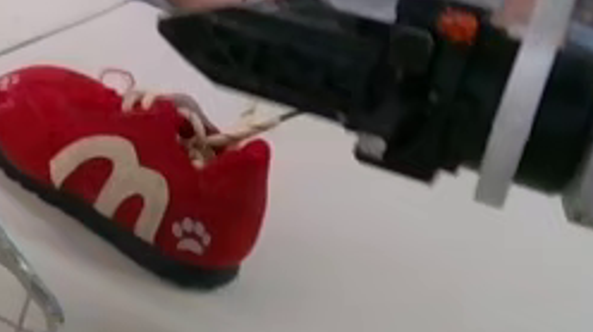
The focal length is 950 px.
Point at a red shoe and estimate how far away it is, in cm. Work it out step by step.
Location: (137, 166)
Edges: (88, 225), (161, 96)
Size in the image = √((161 - 88)² + (225 - 96)²) = 148 px
Real size ≈ 6.6 cm
Depth = focal length · real size / size in the image = 950 · 6.6 / 148 = 42.4 cm
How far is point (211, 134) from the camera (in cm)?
42.9
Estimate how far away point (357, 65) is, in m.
0.30
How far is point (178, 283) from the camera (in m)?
0.41
